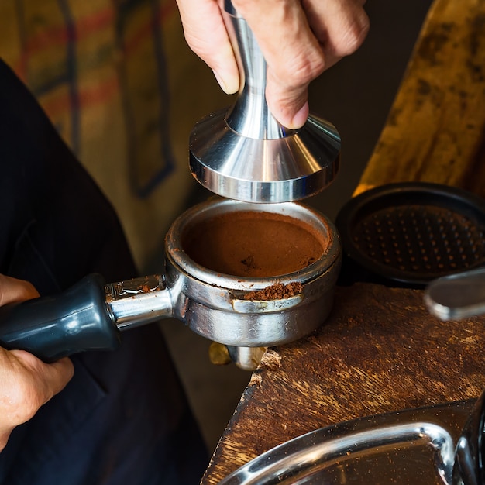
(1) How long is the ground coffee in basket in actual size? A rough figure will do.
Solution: 60 mm
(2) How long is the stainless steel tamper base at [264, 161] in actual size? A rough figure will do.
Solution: 55 mm
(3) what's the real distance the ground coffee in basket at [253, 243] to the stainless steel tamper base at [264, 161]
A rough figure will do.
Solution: 65 mm
